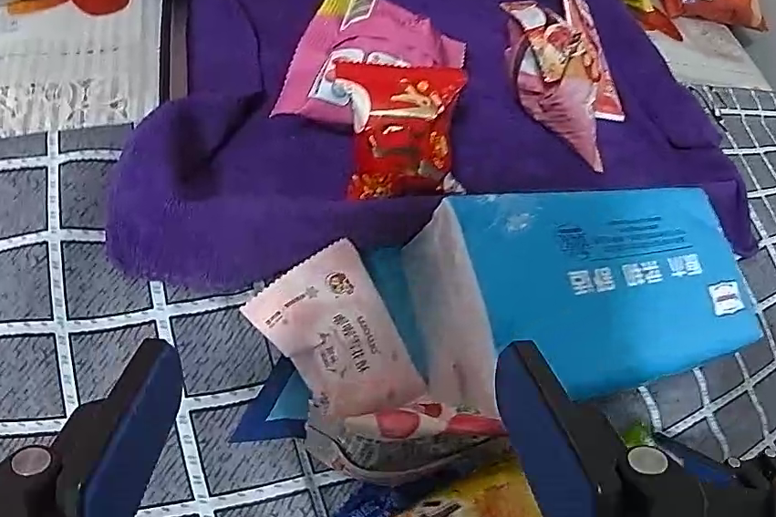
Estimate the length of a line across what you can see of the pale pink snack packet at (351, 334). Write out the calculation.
Actual size ≈ 4.2 cm
Edges: (296, 368), (389, 312)
Size in pixels = sqrt((389 - 296)^2 + (368 - 312)^2) = 109 px
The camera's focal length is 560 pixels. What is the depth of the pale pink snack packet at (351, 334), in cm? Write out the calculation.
Depth = focal length * actual size / size in pixels = 560 * 4.2 / 109 = 21.6 cm
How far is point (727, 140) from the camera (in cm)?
36.4
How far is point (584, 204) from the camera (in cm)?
21.4
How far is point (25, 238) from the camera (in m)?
0.210
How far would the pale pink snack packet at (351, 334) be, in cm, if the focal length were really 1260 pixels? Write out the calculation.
Depth = focal length * actual size / size in pixels = 1260 * 4.2 / 109 = 48.6 cm
